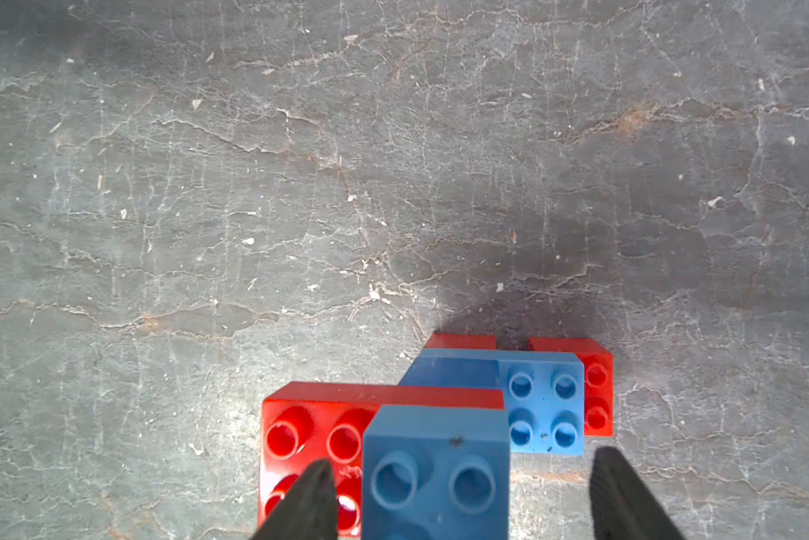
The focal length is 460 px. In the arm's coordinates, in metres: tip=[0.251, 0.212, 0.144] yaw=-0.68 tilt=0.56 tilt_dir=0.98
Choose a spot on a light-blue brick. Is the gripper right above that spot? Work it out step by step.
Light-blue brick: pixel (435, 526)
Going straight down, the gripper lands at: (461, 498)
Error right in the image ≈ -0.005 m
Error up in the image ≈ -0.005 m
Image right, in the arm's axes = (cos(yaw), sin(yaw)) = (cos(-0.68), sin(-0.68)) = (0.778, -0.629)
Image up, in the arm's axes = (-sin(yaw), cos(yaw)) = (0.629, 0.778)
Move = error right · image right + error up · image up = -0.005 · (0.778, -0.629) + (-0.005) · (0.629, 0.778) = (-0.007, -0.001) m
Target = tip + move = (0.251, 0.212) + (-0.007, -0.001) = (0.244, 0.211) m
Distance to move = √((-0.007)² + (-0.001)²) = 0.007 m
Lined up (within 0.02 m)? 0.007 < 0.02, so yes
